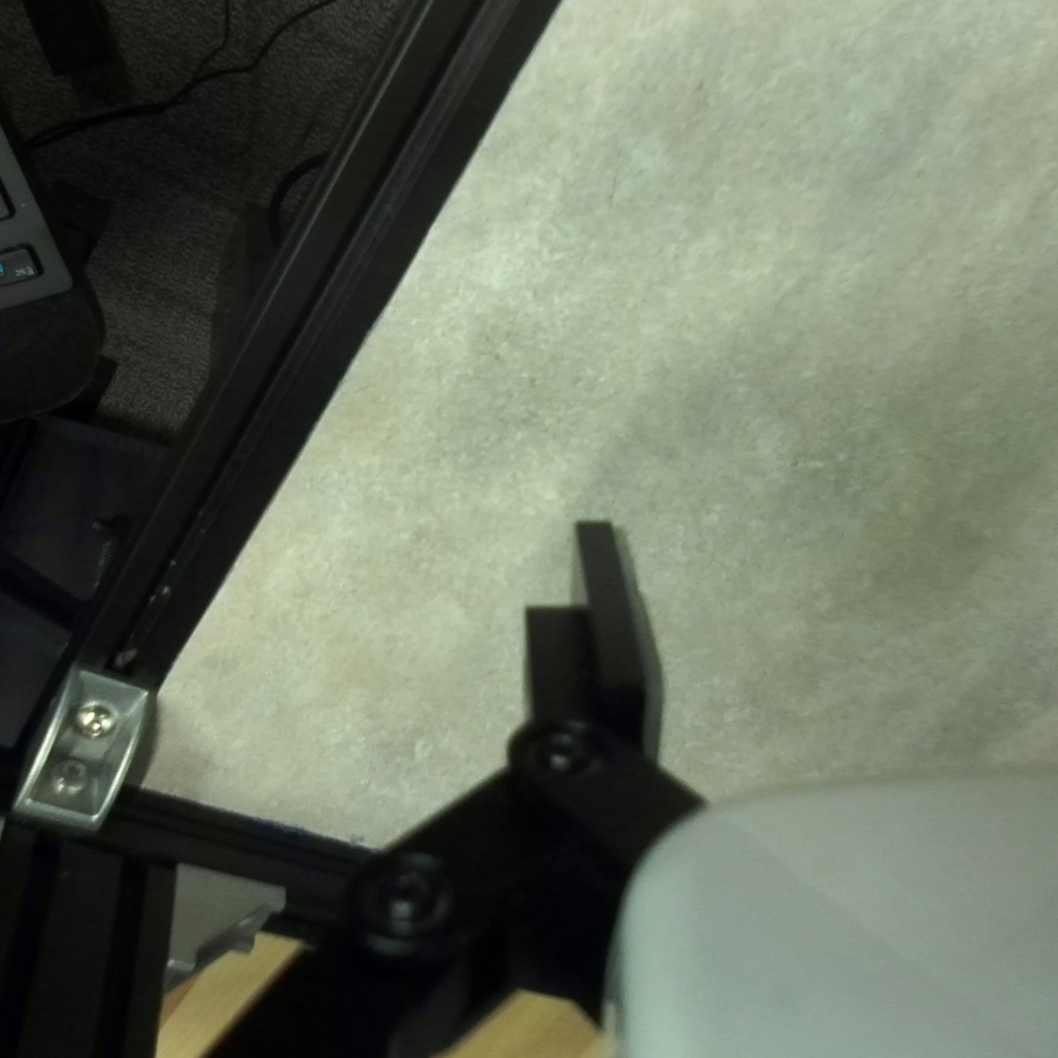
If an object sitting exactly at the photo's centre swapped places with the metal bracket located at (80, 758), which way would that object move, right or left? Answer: left
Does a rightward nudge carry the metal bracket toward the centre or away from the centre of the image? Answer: toward the centre
